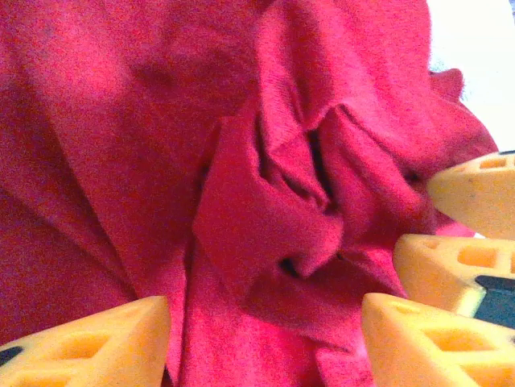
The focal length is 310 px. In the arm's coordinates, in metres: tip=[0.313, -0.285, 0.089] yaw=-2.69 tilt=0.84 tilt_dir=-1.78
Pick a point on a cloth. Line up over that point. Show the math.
Cloth: at (228, 157)
Where the gripper would land: (236, 301)
Error right in the picture ≈ -0.003 m
Error up in the picture ≈ 0.051 m
Picture right, in the arm's axes = (cos(yaw), sin(yaw)) = (cos(-2.69), sin(-2.69)) = (-0.900, -0.436)
Picture up, in the arm's axes = (-sin(yaw), cos(yaw)) = (0.436, -0.900)
Move = error right × picture right + error up × picture up = -0.003 × (-0.900, -0.436) + 0.051 × (0.436, -0.900) = (0.025, -0.045) m
Goal = tip + move = (0.313, -0.285) + (0.025, -0.045) = (0.338, -0.330) m
Length of the move = √(0.025² + (-0.045)²) = 0.051 m
Lined up already (within 0.02 m)? 0.051 ≥ 0.02, so no
